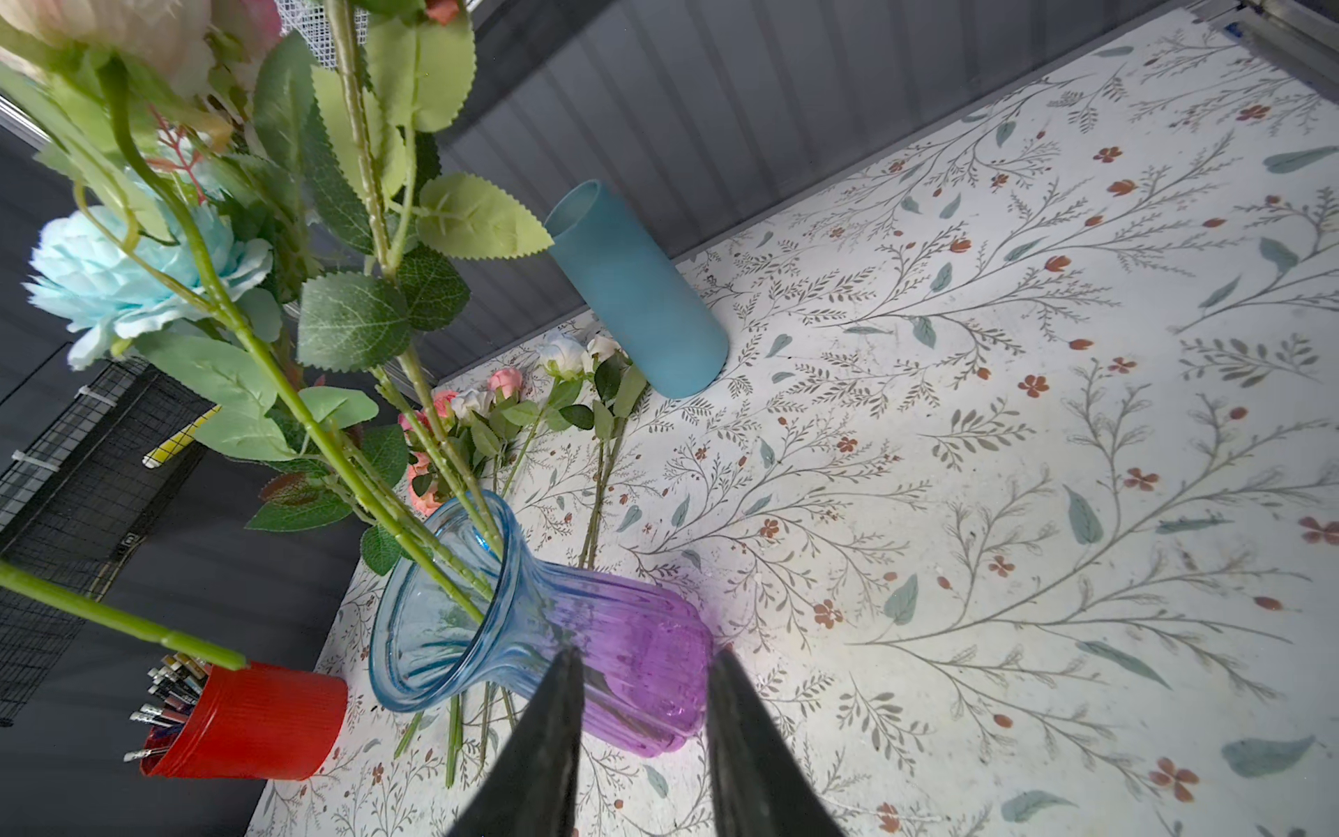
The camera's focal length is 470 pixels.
- the pink rose at pixel (504, 381)-the teal cylinder vase closer to camera: The teal cylinder vase.
- the teal cylinder vase width, estimated: 8.3 cm.
- depth at the red pencil cup: 52.3 cm.
- estimated 3D distance, the red pencil cup at pixel (267, 719) to the pink rose at pixel (504, 381): 45.8 cm.
- the teal cylinder vase size along longest axis: 22.0 cm.
